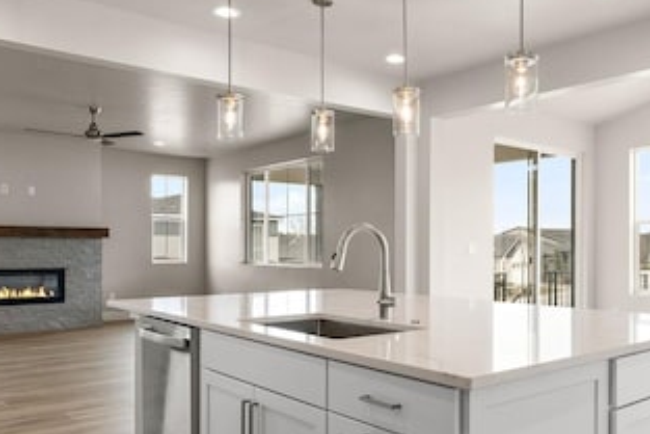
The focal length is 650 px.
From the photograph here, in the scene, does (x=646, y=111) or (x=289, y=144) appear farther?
(x=289, y=144)

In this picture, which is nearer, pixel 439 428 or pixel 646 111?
pixel 439 428

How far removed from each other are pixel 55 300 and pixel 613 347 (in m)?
8.85

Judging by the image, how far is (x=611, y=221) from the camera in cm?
731

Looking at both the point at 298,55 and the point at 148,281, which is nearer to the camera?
the point at 298,55

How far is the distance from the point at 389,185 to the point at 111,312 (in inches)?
207

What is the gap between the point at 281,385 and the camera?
2.08 metres

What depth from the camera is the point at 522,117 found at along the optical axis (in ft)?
22.0

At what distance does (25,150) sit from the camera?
9.22 metres

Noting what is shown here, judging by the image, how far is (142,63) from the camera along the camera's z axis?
15.1 ft

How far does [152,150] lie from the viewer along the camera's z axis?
34.1 ft

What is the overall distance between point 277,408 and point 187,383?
0.73m

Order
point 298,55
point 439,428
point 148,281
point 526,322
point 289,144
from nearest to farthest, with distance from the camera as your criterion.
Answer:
point 439,428
point 526,322
point 298,55
point 289,144
point 148,281

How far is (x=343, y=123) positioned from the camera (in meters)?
7.51

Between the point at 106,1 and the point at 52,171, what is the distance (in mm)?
5547

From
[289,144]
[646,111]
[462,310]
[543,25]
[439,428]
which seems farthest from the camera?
[289,144]

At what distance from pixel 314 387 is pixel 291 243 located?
6.98 meters

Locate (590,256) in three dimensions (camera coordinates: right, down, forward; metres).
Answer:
(3.21, 0.47, 7.42)

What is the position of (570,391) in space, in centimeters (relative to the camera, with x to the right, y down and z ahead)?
(66, 47, 165)

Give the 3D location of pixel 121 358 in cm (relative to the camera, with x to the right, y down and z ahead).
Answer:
(-196, 142, 685)

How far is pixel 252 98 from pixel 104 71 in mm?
1218

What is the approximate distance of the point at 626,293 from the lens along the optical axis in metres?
7.08

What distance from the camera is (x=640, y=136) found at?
7047 mm
